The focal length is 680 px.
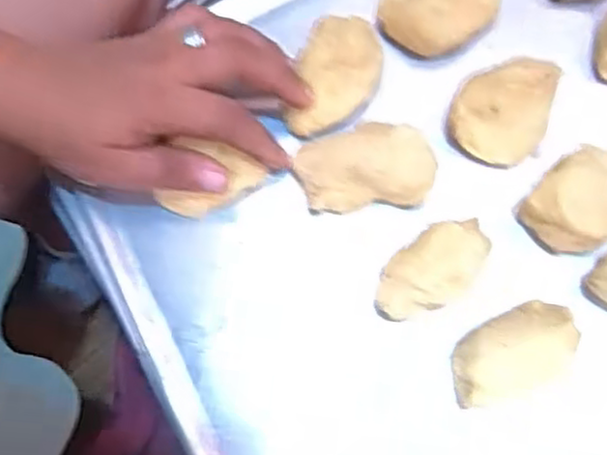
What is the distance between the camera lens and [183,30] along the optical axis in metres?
0.362

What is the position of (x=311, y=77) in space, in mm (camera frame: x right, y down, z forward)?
(4, -77, 371)

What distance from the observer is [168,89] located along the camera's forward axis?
33.3 centimetres

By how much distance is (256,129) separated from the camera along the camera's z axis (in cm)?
35.2

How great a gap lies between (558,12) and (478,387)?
0.221 m

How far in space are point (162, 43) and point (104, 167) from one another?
0.068 metres

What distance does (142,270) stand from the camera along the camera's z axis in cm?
36.2

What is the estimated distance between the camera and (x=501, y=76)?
357 millimetres

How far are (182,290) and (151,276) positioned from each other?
0.018m

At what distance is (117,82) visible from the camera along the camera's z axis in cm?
33.8

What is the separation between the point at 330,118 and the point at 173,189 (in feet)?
0.304

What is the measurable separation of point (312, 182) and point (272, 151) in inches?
1.03

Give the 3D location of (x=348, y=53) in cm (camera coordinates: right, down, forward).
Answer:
(2.4, -9.0, 37.5)

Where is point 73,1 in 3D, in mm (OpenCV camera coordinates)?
(-142, -137, 441)

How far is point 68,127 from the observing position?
13.30 inches

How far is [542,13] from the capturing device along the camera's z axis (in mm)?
403

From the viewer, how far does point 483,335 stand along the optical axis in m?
0.331

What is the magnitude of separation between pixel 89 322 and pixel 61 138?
483 mm
